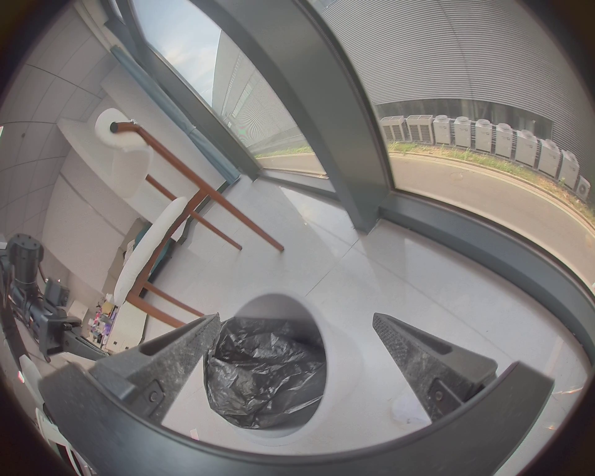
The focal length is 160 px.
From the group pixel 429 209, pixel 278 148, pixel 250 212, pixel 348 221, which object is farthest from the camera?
pixel 250 212

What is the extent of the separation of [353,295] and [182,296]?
49.41 inches

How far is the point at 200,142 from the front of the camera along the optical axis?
1736 millimetres

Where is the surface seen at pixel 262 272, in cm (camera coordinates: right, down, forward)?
(-14.8, 14.3, 67.6)

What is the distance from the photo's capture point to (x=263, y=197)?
1189 mm

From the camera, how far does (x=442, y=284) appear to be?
28.4 cm

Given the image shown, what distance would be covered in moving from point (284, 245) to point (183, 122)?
2.24 metres

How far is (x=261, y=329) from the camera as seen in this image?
0.27 meters

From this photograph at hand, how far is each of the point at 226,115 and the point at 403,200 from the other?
4.633ft

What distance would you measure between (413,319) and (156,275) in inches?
120.93

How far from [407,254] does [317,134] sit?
0.37 metres

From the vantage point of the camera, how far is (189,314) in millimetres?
828

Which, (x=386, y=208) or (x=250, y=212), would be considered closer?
(x=386, y=208)

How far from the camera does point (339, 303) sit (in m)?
0.41

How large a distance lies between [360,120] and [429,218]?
29.5cm

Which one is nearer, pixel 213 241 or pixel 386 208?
pixel 386 208

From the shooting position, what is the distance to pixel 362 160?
13.86 inches

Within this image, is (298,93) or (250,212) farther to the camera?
(250,212)

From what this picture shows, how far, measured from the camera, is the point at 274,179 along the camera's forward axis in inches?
49.44

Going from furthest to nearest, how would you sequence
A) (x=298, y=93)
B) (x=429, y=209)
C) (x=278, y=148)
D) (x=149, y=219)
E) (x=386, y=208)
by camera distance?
(x=149, y=219), (x=278, y=148), (x=386, y=208), (x=429, y=209), (x=298, y=93)

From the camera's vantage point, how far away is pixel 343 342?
13.57 inches

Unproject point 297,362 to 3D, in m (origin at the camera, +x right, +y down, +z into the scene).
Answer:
(0.001, 0.210, 0.233)

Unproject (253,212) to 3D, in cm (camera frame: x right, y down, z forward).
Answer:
(-31.3, -19.0, 112.3)
